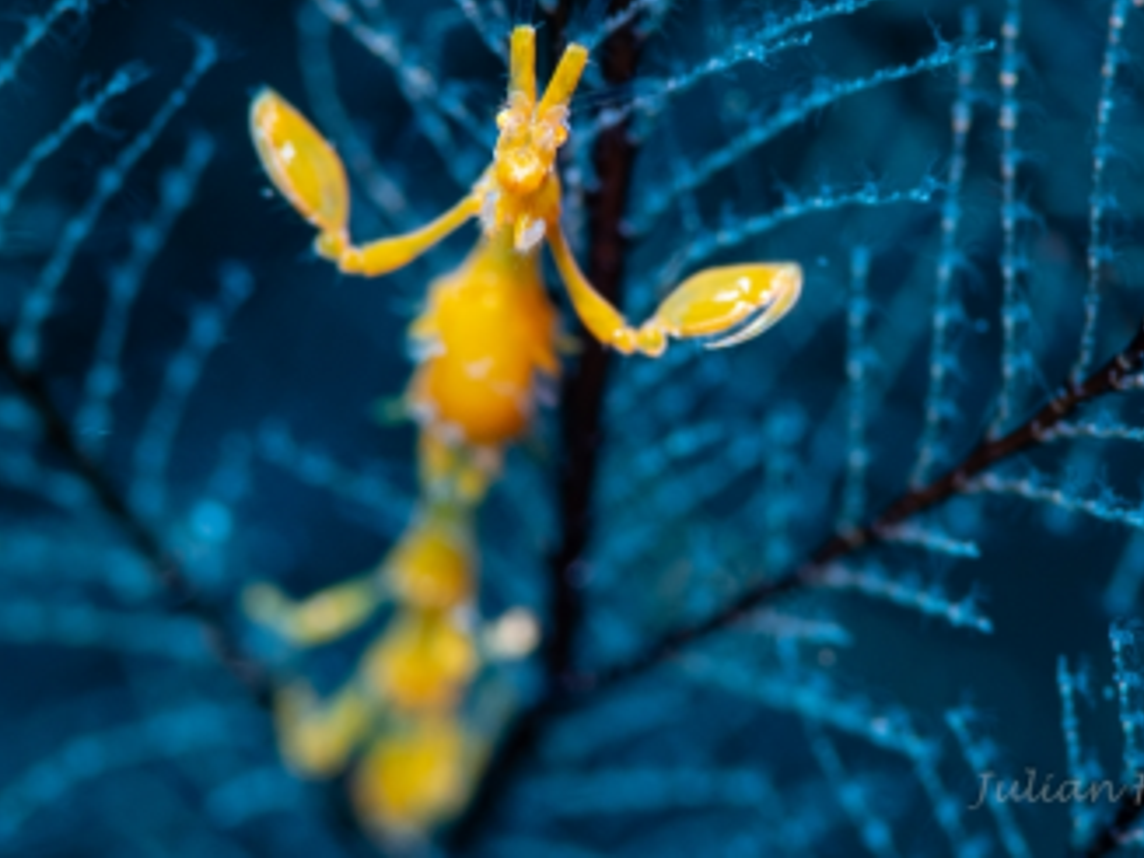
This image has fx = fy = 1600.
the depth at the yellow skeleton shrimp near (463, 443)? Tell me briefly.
The yellow skeleton shrimp near (463, 443) appears at a camera distance of 2.4cm.
